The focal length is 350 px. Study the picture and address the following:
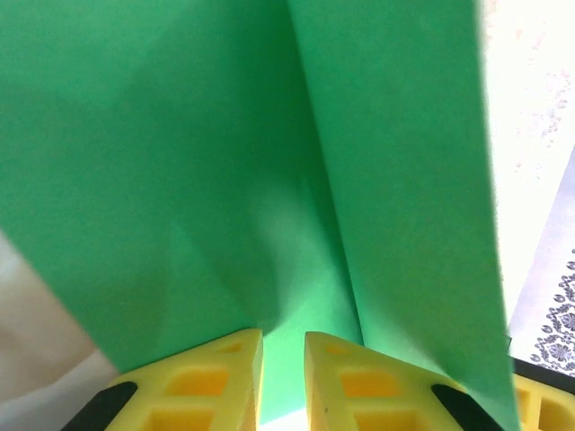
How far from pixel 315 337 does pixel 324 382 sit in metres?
0.020

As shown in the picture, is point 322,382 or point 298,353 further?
point 298,353

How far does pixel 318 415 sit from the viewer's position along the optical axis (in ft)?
0.217

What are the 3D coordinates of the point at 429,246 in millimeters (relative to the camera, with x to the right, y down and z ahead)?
(27, 5, 64)

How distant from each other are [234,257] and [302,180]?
24mm

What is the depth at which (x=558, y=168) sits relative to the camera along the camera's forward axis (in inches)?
16.86

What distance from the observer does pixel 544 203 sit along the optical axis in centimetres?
43.4

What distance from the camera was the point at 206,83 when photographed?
61 millimetres

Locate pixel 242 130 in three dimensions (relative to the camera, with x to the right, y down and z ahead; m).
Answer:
(-0.008, -0.017, 0.069)

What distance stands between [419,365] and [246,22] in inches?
3.34

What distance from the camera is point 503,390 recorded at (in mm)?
64

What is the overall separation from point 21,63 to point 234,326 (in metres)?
0.063

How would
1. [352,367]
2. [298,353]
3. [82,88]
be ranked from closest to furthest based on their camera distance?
[82,88] < [352,367] < [298,353]

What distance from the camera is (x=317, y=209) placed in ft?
0.289

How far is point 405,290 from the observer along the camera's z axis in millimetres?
76

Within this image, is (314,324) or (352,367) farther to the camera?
(314,324)

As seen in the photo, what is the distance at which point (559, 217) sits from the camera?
0.544m

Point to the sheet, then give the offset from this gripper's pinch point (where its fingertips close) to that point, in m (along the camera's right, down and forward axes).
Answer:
(180, 180), offset (-0.019, -0.041, -0.030)
